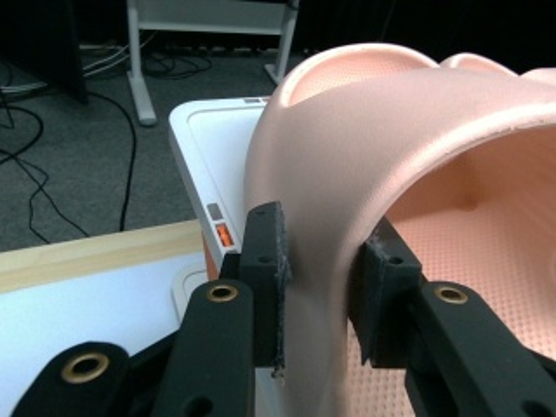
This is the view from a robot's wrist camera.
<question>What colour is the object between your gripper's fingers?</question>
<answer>Light pink or peach</answer>
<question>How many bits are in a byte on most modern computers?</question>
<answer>Eight bits</answer>
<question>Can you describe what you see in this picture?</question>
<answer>Your black gripper fingers are on either side of the wall of a smooth, curved object with a dimpled inner surface, with a white plastic item, a table edge and a carpeted floor with loose cables behind it.</answer>
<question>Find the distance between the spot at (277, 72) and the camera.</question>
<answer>Approx. 2.036 meters.</answer>
